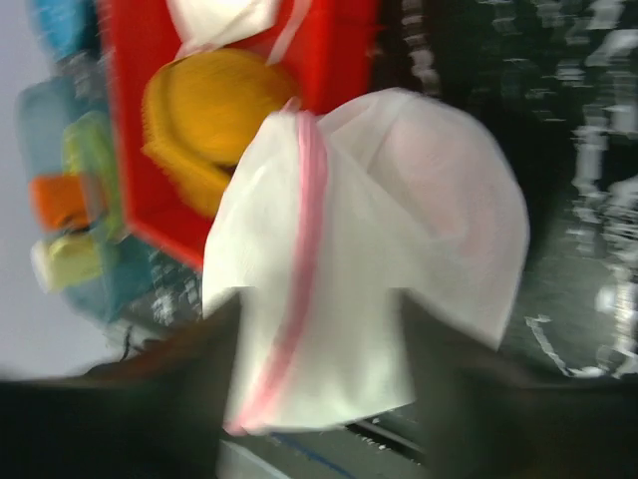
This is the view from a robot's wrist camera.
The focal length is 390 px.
Point to any bag, then give the depth in mm. Don't guess: give "NOT_FOUND" if it isn't shown. column 400, row 230, 154 mm
Of the spot at column 582, row 251 and the spot at column 388, row 256, which lies nearer to the camera? The spot at column 388, row 256
which one closer to camera, the spot at column 399, row 22 or the spot at column 291, row 219? The spot at column 291, row 219
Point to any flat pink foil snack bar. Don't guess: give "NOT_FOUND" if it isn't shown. NOT_FOUND
